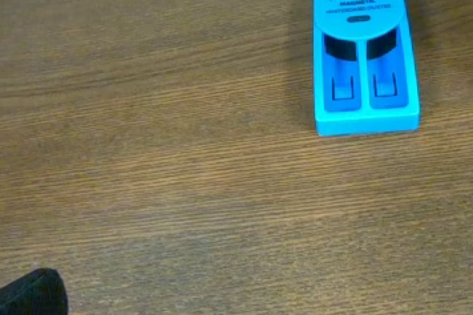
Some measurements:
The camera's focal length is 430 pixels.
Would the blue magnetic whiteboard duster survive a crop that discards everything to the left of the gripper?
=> yes
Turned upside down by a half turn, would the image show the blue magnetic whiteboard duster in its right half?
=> no
